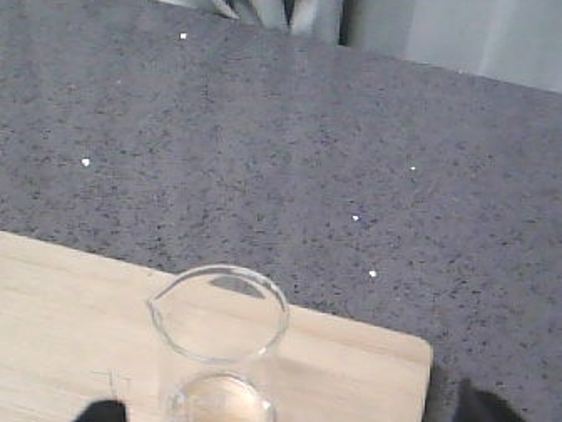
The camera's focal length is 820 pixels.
How far does the camera sit from point 377,265?
A. 43.8 cm
B. 26.8 cm
Answer:
A
Of point 499,293 and point 422,96, which has the smaller depth?
A. point 499,293
B. point 422,96
Answer:
A
depth of point 278,141
A. 52.9 cm
B. 107.9 cm
C. 219.8 cm
Answer:
A
the depth at point 452,7?
A. 34.7 cm
B. 19.2 cm
C. 62.6 cm
Answer:
C
What is the distance between the camera and point 320,32?
A. 64.7 cm
B. 39.9 cm
Answer:
A
In three-dimensional space, how far apart are point 320,32 and point 377,265?
A. 43.0 cm
B. 26.9 cm
Answer:
B
Give me the depth of point 203,337.
A. 32.9 cm
B. 55.6 cm
Answer:
A
